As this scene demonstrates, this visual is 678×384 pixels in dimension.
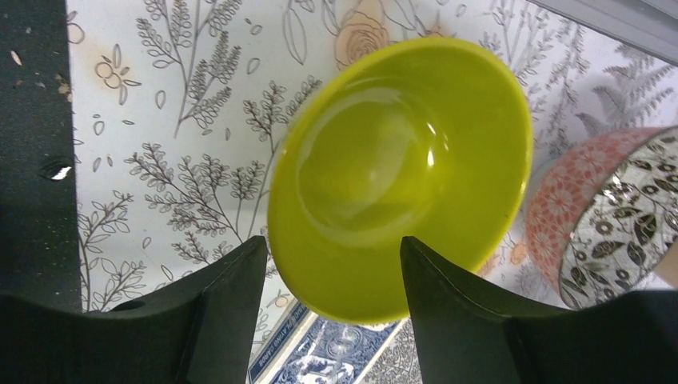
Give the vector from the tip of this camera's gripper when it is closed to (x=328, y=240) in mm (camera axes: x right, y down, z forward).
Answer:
(-4, 2, 11)

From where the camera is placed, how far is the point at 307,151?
147 millimetres

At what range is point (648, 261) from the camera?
22.7 centimetres

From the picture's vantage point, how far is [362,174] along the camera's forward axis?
0.16 meters

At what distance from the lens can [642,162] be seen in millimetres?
217

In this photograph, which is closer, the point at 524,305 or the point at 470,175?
the point at 524,305

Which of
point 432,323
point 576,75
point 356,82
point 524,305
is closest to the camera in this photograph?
point 524,305

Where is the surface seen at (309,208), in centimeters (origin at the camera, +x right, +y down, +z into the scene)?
(-1.4, 0.6, 15.6)

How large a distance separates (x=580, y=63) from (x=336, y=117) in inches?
6.55

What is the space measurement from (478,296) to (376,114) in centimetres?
9.5

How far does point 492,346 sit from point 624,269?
23.5cm

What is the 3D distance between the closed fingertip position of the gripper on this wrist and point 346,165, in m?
0.03

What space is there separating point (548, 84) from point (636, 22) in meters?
0.07

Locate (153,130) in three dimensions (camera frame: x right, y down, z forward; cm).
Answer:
(-7.2, -2.5, 13.0)

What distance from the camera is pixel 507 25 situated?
6.89 inches

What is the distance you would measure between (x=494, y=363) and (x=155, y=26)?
140 mm

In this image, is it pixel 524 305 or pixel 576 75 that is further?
pixel 576 75

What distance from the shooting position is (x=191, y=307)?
0.07 meters

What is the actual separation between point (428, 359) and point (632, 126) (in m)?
0.26

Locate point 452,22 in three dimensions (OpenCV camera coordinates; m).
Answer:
(0.053, -0.082, 0.162)

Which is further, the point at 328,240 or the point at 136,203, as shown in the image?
the point at 328,240

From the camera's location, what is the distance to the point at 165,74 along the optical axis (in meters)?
0.12

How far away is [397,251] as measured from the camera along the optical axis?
17.0 centimetres

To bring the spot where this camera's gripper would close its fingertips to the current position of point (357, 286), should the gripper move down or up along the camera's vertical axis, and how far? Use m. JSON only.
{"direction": "down", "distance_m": 0.021}

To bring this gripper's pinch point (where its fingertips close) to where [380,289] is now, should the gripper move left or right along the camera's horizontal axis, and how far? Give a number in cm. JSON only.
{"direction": "right", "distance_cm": 2.0}

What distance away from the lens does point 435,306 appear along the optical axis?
0.10 metres

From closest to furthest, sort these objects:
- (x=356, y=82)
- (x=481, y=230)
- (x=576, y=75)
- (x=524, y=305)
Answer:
1. (x=524, y=305)
2. (x=356, y=82)
3. (x=481, y=230)
4. (x=576, y=75)
